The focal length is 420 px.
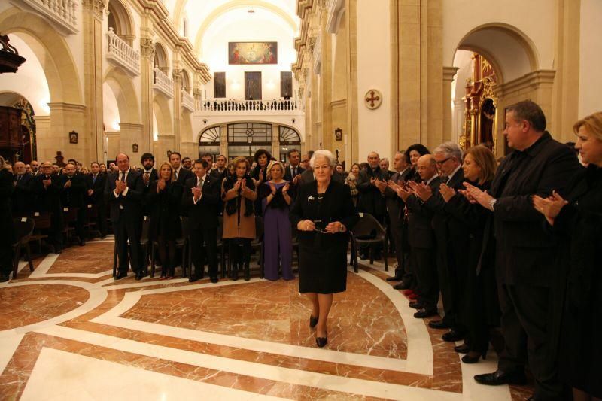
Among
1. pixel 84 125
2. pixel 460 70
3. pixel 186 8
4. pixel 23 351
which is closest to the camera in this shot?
pixel 23 351

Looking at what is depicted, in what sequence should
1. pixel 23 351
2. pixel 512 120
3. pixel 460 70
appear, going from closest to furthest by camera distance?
pixel 512 120
pixel 23 351
pixel 460 70

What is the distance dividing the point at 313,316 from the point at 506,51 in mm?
9046

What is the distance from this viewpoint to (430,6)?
904 cm

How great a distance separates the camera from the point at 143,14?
19391 millimetres

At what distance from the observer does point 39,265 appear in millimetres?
7188

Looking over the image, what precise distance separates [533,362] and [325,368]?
4.81 feet

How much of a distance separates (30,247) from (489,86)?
13.3 meters

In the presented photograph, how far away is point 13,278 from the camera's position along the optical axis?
20.5 feet

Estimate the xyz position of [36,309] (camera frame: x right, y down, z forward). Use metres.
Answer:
(-3.07, 1.27, 4.85)

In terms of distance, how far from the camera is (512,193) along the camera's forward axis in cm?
267

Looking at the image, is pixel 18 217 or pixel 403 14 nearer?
pixel 18 217

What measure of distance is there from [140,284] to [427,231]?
13.3 feet

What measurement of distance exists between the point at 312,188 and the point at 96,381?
2.31 metres

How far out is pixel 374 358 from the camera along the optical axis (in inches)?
136

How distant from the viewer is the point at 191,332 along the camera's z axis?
13.4ft

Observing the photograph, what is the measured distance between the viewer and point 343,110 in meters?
13.2

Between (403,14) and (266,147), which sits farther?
(266,147)

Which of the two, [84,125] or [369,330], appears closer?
[369,330]

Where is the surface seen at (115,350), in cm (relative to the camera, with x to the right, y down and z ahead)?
(-164, 133, 369)

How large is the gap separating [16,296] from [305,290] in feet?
13.3

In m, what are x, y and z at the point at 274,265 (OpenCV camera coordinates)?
(-0.39, 0.95, 6.05)

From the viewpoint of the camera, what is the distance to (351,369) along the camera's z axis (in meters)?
3.27
